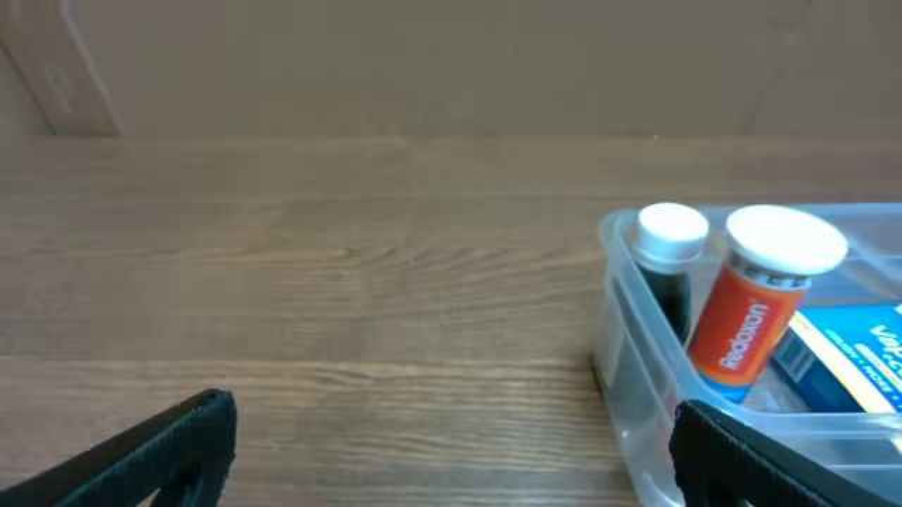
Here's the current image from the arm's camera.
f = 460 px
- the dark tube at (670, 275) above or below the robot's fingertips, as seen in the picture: above
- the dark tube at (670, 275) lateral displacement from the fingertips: right: 10 centimetres
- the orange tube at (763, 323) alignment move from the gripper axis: right: 11 centimetres, then down: 2 centimetres
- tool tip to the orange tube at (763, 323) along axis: 6 centimetres
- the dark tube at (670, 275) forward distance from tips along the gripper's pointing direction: 11 centimetres
